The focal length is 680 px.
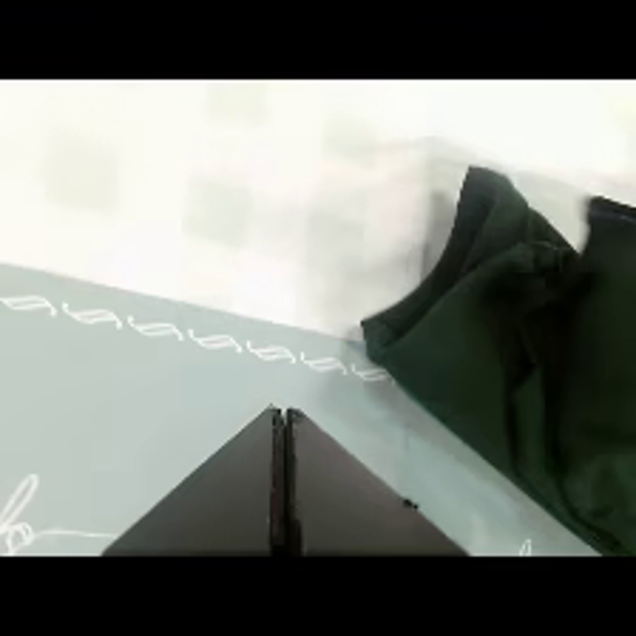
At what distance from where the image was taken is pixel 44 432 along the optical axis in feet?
1.13

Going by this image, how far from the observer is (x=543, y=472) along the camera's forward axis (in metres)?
0.44

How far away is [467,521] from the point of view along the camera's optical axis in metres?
0.43

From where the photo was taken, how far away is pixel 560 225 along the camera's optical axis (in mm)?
500

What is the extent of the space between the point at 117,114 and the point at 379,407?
0.23 metres

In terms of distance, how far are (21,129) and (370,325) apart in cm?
22.9

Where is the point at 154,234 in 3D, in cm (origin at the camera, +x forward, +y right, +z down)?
(38.5, -8.0, -5.4)

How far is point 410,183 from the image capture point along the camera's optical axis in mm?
456

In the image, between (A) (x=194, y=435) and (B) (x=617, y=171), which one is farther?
(B) (x=617, y=171)

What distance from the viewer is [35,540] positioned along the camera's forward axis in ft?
1.10

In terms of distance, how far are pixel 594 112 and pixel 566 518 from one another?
311mm

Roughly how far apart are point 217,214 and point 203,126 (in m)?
0.06

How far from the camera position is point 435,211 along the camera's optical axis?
0.46 m

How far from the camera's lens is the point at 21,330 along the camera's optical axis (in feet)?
1.15

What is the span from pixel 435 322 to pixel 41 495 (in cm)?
24.5

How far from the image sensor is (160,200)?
390 millimetres

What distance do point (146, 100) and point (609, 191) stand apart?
0.35m

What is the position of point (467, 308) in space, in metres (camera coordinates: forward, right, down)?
(0.433, 0.108, -0.013)

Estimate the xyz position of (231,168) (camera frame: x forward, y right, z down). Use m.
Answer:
(0.410, -0.039, -0.096)
